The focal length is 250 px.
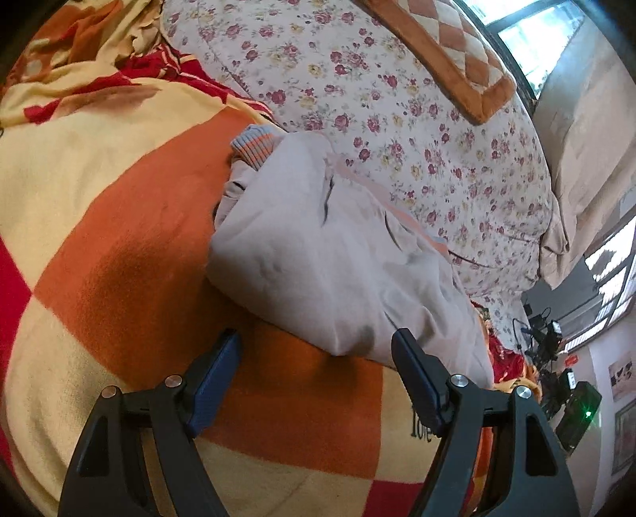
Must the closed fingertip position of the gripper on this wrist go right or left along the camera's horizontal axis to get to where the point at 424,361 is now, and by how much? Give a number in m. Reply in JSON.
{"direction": "right", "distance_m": 0.043}

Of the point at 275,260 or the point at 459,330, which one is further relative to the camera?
the point at 459,330

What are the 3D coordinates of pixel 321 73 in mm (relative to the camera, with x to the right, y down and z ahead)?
(5, -319, 312)

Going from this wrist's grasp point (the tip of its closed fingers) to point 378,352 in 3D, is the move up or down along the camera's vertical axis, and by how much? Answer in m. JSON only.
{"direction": "down", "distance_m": 0.022}

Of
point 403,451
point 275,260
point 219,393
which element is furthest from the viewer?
point 403,451

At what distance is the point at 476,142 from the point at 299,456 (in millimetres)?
621

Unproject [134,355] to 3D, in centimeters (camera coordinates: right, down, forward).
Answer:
(-7.6, 3.7, 7.6)

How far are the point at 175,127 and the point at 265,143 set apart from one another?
3.70 inches

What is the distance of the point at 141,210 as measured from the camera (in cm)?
10.6

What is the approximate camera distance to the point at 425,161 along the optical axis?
415mm

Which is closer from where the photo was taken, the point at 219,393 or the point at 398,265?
the point at 219,393

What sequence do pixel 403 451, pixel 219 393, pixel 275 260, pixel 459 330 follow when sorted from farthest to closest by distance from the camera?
pixel 459 330
pixel 403 451
pixel 275 260
pixel 219 393

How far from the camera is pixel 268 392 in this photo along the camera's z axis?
0.371ft

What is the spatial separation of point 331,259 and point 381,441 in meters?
0.138

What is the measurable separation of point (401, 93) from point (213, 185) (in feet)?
1.330

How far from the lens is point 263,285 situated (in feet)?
0.353

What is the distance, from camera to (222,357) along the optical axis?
87 mm

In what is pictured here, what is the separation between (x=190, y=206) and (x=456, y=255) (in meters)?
0.552

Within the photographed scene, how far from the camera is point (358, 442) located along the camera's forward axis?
0.130 m

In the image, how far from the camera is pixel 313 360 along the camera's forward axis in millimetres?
142

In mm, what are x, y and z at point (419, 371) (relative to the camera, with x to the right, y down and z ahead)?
(39, 41, 83)

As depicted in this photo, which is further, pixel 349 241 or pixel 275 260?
pixel 349 241

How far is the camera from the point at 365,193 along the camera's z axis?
10.38 inches

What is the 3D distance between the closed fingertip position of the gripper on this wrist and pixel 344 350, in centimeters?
2.3

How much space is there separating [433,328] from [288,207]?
5.20 inches

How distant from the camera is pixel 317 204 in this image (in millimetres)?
155

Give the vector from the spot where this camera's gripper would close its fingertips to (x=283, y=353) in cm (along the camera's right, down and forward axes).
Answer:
(-1.9, 1.4, 0.1)
